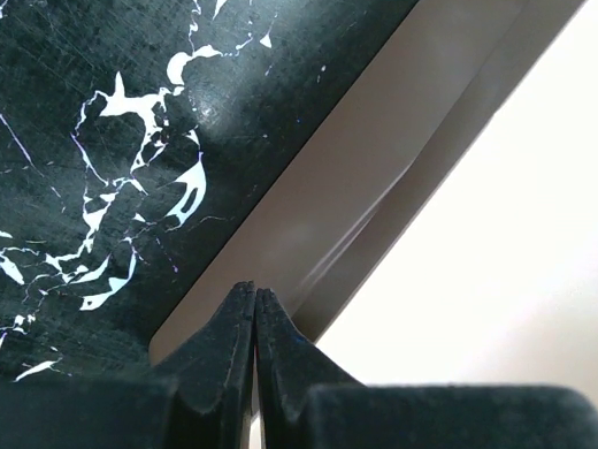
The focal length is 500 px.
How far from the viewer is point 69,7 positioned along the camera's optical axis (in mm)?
131

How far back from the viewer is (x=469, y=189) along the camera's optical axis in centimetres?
12.6

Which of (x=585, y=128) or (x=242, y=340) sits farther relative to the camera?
(x=585, y=128)

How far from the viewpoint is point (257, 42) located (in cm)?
15.4

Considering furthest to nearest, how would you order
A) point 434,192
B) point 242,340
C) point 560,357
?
1. point 560,357
2. point 434,192
3. point 242,340

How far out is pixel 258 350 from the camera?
0.312 ft

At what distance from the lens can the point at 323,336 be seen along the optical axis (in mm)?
132

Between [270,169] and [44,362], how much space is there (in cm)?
12.6

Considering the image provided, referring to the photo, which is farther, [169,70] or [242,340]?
[169,70]

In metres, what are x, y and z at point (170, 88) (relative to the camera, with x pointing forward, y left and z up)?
(0.153, 0.040, 0.042)

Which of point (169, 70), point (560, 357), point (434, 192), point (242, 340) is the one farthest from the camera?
point (560, 357)

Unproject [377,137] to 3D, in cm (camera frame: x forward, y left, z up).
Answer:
(15.0, -2.3, 2.6)

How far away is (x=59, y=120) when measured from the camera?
147 millimetres

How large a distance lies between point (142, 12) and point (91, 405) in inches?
5.18

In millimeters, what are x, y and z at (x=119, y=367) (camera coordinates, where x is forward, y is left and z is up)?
(218, 81, -65)

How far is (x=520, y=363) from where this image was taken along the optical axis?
177mm

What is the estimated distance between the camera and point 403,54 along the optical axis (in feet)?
0.518

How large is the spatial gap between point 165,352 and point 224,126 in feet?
0.314

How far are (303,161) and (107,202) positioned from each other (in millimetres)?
70

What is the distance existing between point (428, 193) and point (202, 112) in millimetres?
79

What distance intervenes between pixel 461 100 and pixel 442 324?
6.4 centimetres

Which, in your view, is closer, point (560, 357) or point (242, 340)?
point (242, 340)

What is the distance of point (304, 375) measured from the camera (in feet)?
0.265
